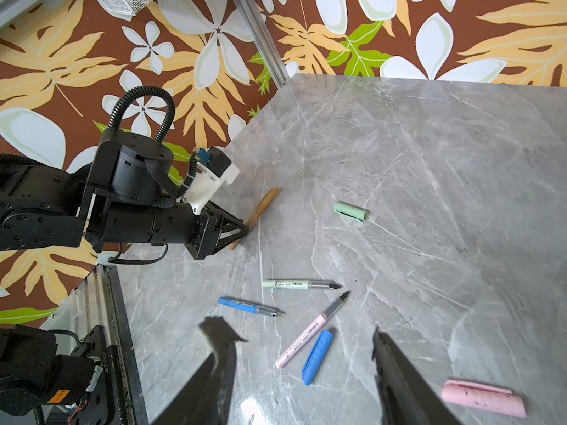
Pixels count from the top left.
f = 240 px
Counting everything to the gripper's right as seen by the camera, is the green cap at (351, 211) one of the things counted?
Yes.

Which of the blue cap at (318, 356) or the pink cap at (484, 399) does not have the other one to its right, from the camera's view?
The pink cap.

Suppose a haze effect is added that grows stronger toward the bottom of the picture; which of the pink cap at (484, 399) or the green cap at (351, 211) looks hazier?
The pink cap.

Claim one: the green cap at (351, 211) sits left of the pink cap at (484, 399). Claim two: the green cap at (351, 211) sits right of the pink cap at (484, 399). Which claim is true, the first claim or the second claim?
The first claim.

